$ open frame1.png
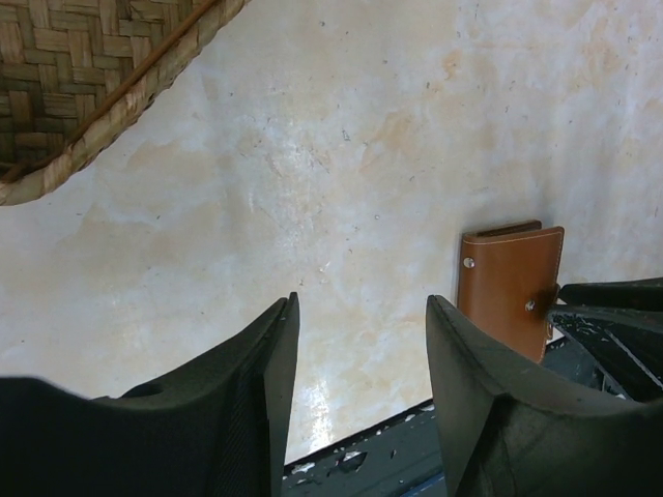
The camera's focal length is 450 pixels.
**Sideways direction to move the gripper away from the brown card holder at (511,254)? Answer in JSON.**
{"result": "left"}

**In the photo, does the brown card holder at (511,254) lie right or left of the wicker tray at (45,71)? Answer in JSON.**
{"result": "right"}

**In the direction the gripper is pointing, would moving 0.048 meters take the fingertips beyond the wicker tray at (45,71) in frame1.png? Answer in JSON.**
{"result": false}

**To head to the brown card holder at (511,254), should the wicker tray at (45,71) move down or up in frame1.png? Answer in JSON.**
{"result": "down"}

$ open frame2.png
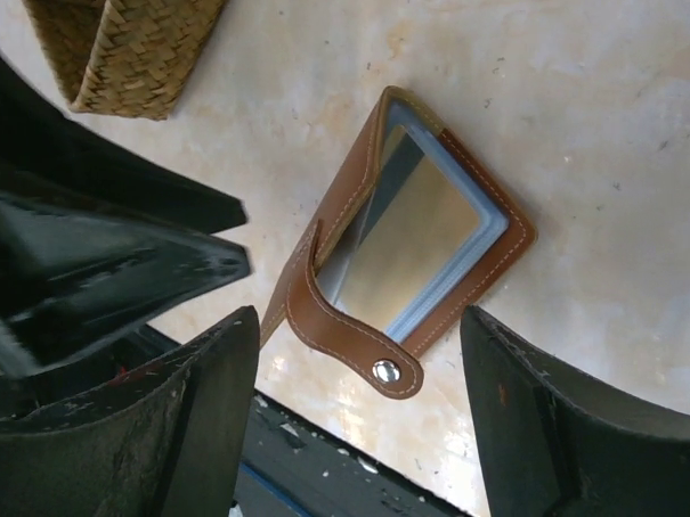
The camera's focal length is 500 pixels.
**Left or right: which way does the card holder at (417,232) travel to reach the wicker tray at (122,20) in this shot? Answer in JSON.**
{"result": "left"}

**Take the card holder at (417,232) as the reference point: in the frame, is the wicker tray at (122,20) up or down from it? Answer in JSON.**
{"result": "up"}

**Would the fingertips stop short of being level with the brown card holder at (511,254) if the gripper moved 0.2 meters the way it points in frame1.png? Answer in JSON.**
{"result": false}

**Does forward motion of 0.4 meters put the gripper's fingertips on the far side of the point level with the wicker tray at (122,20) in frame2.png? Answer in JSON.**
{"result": true}

